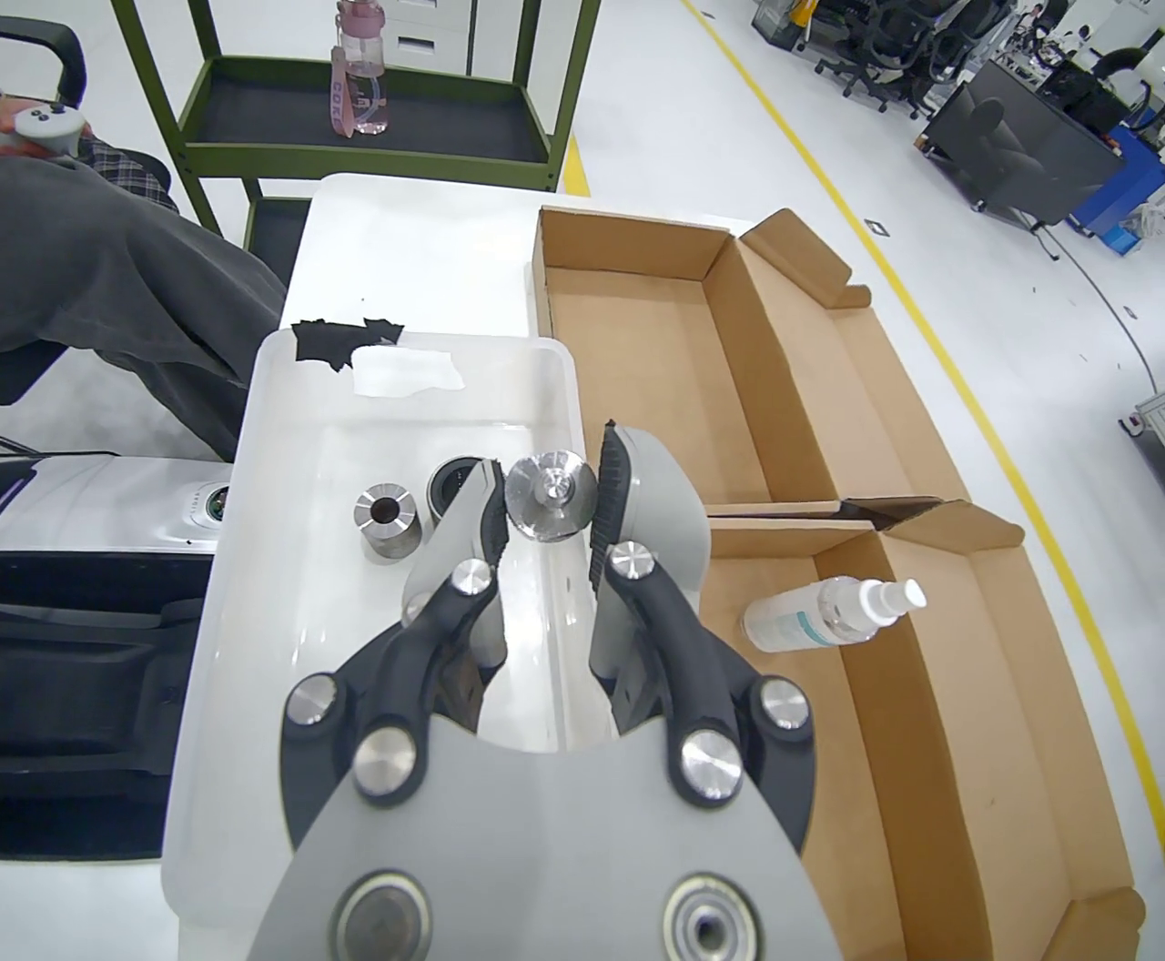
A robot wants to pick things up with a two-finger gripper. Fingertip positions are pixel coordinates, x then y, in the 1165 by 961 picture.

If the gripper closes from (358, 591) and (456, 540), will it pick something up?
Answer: No

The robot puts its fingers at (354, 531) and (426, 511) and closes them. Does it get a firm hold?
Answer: Yes

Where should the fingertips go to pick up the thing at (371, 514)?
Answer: [[350, 545], [431, 506]]

